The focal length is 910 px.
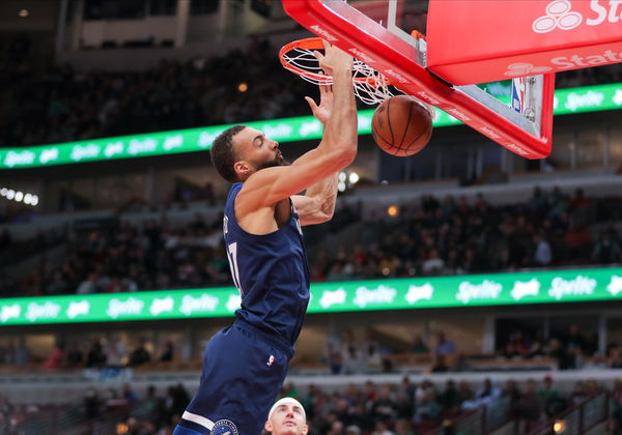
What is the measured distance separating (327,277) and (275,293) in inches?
639

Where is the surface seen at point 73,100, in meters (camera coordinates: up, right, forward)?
(3.56, -7.26, 27.64)

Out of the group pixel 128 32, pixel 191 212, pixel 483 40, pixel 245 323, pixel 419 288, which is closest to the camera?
pixel 245 323

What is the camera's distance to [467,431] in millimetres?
14086

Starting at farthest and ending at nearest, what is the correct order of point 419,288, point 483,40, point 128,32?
point 128,32 → point 419,288 → point 483,40

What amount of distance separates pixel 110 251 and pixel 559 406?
13.1m

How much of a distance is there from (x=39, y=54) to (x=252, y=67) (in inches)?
357

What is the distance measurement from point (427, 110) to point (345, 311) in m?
16.5

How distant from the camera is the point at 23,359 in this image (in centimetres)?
2377

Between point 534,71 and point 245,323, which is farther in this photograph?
point 534,71

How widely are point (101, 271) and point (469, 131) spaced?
9.91 meters

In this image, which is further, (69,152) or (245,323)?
(69,152)

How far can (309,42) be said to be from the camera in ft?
16.0

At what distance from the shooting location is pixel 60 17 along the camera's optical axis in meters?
30.9

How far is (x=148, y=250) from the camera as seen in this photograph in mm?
23000

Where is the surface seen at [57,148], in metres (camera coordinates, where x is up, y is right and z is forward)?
(1.98, -7.27, 25.97)

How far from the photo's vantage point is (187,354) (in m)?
24.6

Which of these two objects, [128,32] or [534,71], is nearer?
[534,71]

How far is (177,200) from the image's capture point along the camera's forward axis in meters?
26.5

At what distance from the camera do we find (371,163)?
25.1 metres

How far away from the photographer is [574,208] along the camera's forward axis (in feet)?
61.9

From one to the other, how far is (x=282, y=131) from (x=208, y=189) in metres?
4.10

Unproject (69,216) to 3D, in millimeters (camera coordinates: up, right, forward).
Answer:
(16, -7257, 27266)
